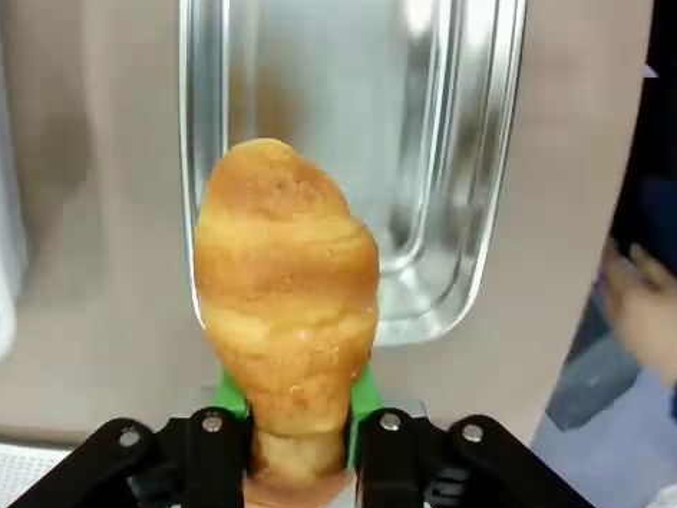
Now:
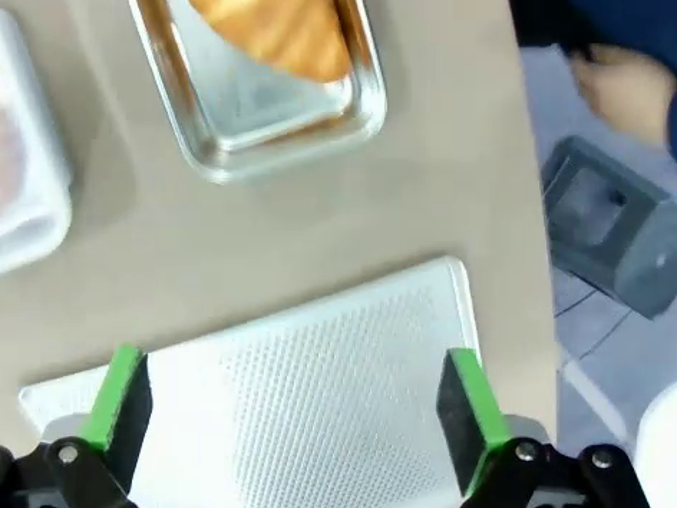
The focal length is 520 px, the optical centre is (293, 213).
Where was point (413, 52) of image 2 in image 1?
[508, 215]
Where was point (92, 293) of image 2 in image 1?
[24, 370]
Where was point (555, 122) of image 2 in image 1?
hidden
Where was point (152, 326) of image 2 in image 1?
[89, 421]
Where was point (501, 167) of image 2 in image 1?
[535, 351]
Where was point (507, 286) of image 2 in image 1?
hidden
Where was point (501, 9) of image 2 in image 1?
[613, 190]
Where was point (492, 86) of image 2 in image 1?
[567, 271]
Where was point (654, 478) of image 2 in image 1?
out of view
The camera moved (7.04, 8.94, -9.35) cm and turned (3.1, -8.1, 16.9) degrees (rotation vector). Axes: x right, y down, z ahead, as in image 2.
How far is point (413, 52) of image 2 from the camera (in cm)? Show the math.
In image 1: (508, 215)
Lens distortion: too large to triangulate
Depth ≈ 35.2 cm
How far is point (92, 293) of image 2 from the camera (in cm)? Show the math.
In image 1: (24, 370)
Lens distortion: too large to triangulate
Depth ≈ 39.1 cm
